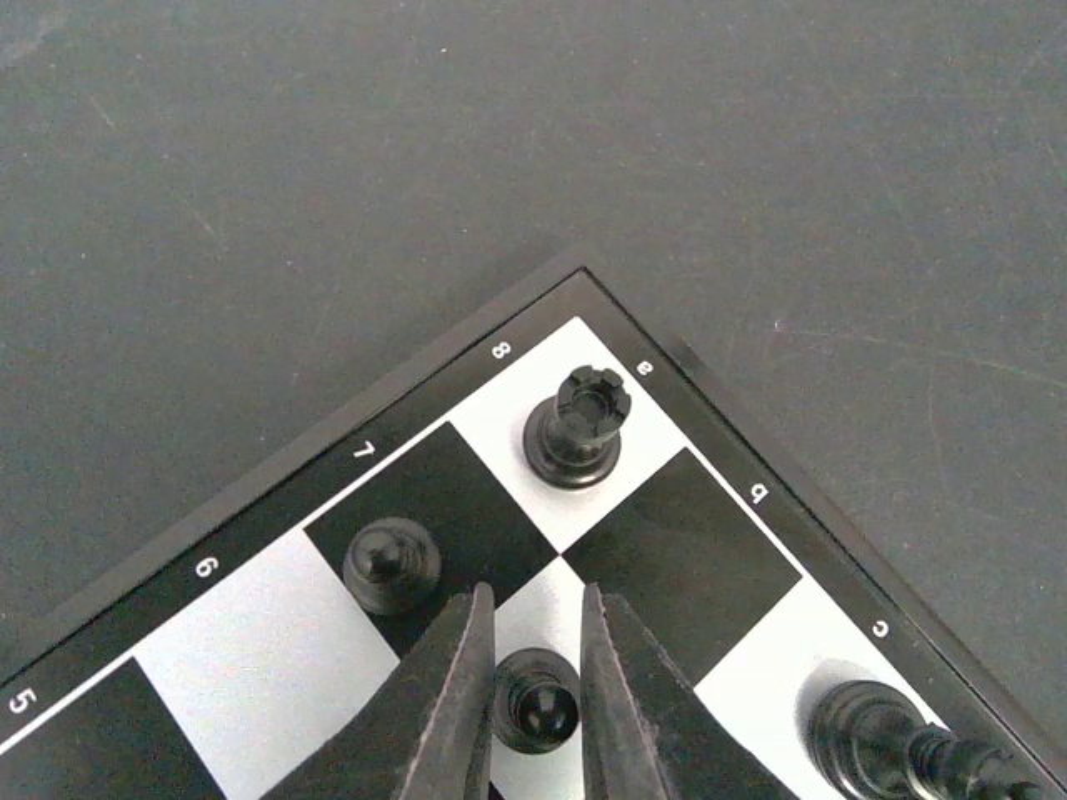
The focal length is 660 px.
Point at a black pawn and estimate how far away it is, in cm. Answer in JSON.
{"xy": [390, 570], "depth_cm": 9.2}
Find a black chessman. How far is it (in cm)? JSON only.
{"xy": [572, 442], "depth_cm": 10.1}
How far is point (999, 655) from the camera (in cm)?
13.3
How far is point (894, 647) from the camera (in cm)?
11.5
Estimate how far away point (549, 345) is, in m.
0.126
